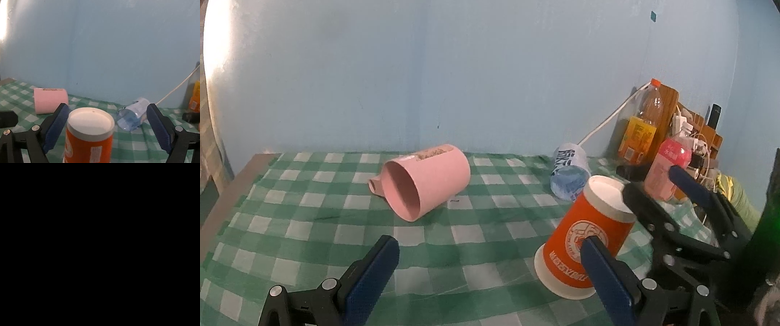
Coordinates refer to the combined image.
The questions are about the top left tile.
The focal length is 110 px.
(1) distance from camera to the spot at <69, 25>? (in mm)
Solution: About 383 mm
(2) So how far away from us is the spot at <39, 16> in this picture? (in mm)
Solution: About 385 mm
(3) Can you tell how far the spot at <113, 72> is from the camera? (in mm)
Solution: About 409 mm
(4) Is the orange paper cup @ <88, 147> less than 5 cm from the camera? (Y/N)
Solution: N
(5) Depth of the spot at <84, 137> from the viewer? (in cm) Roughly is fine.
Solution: About 11 cm
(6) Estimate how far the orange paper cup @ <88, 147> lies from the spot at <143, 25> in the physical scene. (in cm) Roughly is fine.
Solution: About 40 cm
